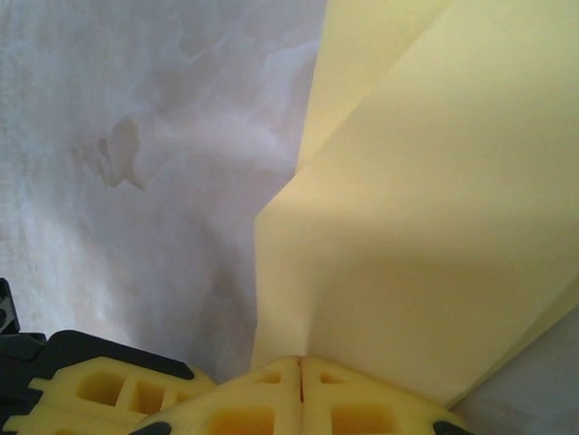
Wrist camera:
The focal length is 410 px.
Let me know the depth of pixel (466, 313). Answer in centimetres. Close to 6.7 centimetres.
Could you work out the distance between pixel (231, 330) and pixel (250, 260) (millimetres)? Best guess: 24 millimetres.
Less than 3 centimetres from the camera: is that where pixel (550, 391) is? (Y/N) N
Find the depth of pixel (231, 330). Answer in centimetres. The depth is 12.1 centimetres.
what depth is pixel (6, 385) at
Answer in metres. Close to 0.091 metres.
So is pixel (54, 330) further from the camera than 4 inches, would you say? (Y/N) Y
